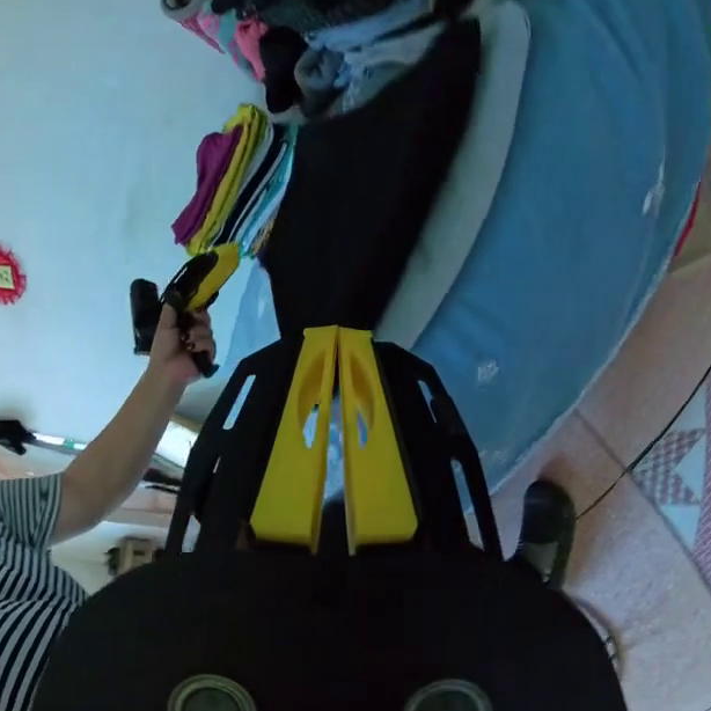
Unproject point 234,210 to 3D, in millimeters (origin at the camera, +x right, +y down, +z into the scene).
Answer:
(-329, -397, 798)

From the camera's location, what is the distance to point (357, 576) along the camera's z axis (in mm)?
48

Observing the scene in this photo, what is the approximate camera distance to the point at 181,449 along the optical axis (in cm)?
173.4

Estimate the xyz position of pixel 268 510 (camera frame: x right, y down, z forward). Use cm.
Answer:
(-1.8, 3.2, 6.2)

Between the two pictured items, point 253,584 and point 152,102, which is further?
point 152,102

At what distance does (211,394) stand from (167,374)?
4.742ft

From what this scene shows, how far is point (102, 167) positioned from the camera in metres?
0.875

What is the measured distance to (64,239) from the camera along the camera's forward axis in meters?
0.963

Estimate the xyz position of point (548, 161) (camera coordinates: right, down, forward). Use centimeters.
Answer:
(21.6, -20.9, 28.5)

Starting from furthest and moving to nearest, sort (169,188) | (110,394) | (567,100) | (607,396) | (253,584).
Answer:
(110,394) > (169,188) > (607,396) > (567,100) > (253,584)

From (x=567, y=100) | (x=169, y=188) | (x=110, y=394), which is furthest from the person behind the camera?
(x=110, y=394)

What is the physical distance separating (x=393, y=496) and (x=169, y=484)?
2377 mm

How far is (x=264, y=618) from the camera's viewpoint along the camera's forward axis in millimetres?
41

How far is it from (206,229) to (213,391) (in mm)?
1106

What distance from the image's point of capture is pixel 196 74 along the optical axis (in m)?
0.809

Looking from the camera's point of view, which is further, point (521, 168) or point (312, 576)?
point (521, 168)

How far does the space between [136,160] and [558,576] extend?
1941 millimetres

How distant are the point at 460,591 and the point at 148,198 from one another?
1.437 metres

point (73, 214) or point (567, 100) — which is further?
point (73, 214)

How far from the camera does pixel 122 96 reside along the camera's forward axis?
747mm

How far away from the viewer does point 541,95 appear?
26.0 cm

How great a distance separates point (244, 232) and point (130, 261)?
0.715 metres

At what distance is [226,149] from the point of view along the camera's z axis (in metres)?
0.705
